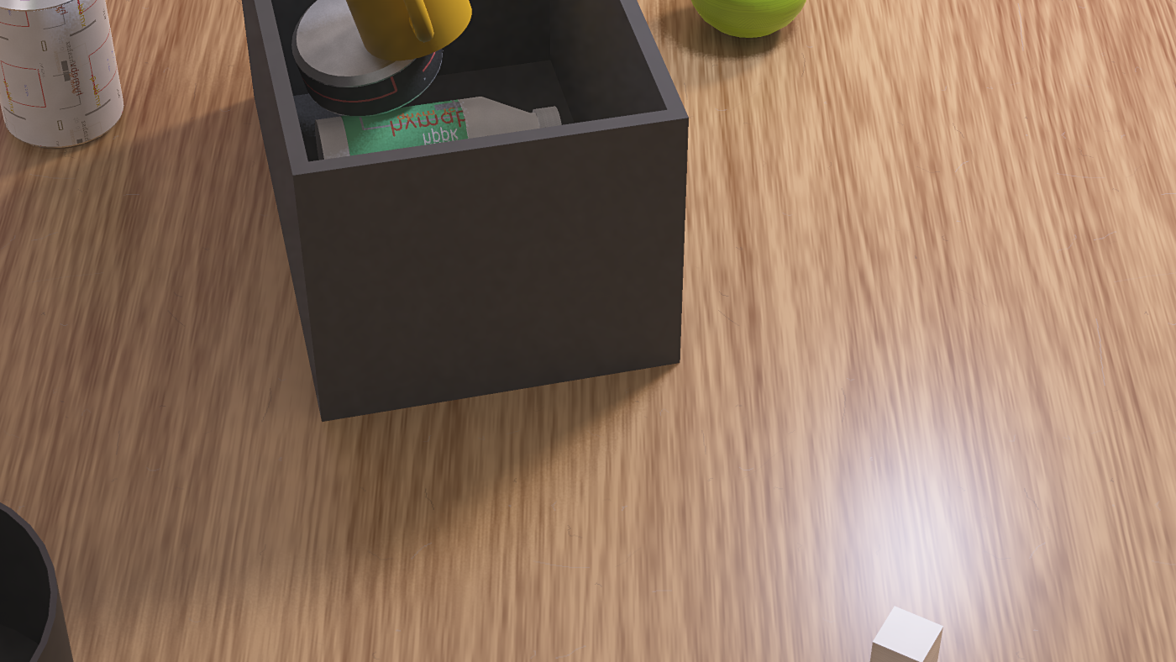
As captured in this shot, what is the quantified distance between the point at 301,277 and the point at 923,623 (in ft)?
1.211

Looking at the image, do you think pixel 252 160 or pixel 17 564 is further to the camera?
pixel 252 160

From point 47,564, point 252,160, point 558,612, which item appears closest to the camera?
point 47,564

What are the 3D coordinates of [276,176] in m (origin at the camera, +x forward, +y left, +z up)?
(1.268, 0.177, 0.088)

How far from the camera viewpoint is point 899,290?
127.7cm

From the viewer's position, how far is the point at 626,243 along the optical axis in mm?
1164

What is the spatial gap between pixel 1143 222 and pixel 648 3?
1.210 feet

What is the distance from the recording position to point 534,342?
119.7 centimetres

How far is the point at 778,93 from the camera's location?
1416mm

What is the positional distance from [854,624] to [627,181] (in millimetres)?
251

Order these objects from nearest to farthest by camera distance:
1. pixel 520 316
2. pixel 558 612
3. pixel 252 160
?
pixel 558 612 → pixel 520 316 → pixel 252 160

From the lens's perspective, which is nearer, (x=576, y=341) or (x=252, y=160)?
(x=576, y=341)

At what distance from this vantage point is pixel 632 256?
117.2 cm

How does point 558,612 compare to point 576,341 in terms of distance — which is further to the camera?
point 576,341

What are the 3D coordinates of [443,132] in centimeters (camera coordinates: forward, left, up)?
(130.0, 8.5, 11.6)

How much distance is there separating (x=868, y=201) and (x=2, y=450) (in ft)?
1.717

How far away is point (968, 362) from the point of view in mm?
1233

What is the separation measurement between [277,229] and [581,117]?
0.198 metres

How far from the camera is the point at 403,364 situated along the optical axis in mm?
1185

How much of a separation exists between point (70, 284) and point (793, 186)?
43.2cm

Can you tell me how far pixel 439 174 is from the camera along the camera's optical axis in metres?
1.105

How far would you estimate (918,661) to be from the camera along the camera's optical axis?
1.046 meters

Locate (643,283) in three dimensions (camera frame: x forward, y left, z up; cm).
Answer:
(118.6, -3.0, 2.5)
